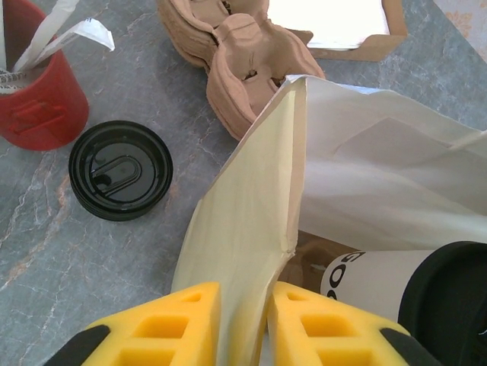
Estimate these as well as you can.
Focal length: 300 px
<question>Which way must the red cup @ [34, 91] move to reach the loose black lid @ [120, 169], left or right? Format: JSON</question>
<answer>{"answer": "right"}</answer>
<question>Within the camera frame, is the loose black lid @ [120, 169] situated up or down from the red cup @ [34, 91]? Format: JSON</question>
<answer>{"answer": "down"}</answer>
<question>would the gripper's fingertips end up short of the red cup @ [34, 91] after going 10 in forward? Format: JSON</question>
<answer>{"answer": false}</answer>
